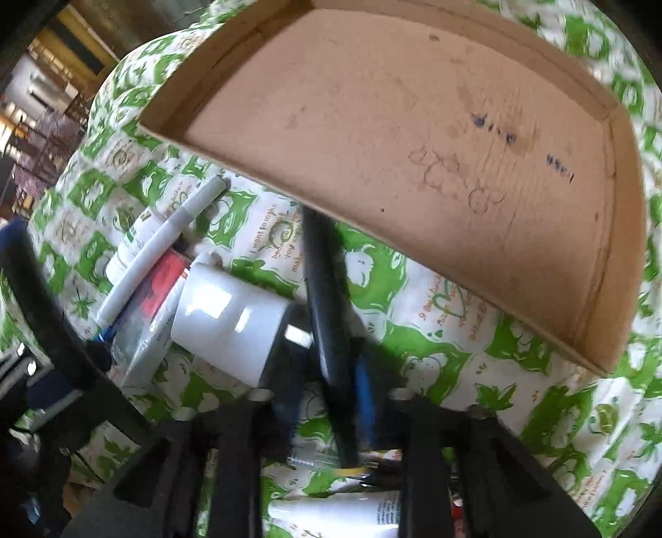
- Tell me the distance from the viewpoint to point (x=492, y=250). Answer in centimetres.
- Estimated at 9.1 centimetres.
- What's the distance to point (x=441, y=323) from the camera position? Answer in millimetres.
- Point (x=441, y=323) sits about 96 millimetres away.
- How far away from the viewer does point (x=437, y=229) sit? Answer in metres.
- It's roughly 0.097 metres from the lens.
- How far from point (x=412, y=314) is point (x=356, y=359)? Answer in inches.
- Best guess: 1.1 inches.
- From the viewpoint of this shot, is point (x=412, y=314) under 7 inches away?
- yes
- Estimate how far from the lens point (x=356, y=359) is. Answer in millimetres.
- Depth: 99 millimetres.
